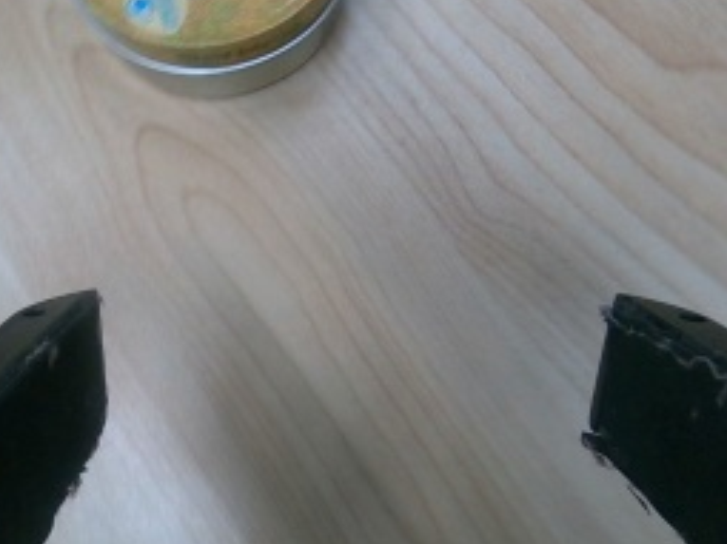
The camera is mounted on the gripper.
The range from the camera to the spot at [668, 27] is 17.8cm.
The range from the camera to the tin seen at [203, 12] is 13.8cm.
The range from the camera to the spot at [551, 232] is 16.3cm.
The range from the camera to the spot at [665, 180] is 16.9cm.
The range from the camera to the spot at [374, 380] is 15.1cm.
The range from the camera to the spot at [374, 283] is 15.6cm.
